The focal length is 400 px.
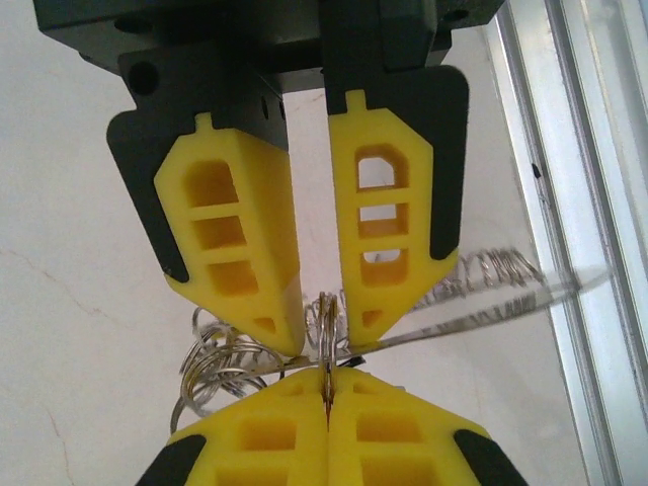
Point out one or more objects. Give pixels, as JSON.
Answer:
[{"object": "split ring", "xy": [326, 316]}]

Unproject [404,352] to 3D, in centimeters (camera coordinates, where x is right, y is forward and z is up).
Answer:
(5.6, 27.9, -7.7)

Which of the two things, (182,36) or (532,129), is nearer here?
(182,36)

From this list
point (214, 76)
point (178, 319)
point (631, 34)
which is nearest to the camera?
point (214, 76)

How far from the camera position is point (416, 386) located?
0.28 metres

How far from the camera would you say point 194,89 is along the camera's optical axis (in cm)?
7.6

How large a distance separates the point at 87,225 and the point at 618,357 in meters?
0.41

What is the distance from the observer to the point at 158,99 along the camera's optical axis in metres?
0.08

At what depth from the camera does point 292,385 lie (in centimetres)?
8.2

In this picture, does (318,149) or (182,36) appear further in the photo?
(318,149)

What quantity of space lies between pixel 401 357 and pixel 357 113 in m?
0.24

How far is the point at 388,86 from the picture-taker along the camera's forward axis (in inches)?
2.79

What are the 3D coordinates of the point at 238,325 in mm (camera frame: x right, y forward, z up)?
(-21, 98, -20)

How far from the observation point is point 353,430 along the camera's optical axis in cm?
6.5

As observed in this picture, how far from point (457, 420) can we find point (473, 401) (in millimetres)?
230

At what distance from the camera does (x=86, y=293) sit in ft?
1.13

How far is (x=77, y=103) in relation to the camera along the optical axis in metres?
0.34

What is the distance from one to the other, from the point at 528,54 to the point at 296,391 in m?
0.27
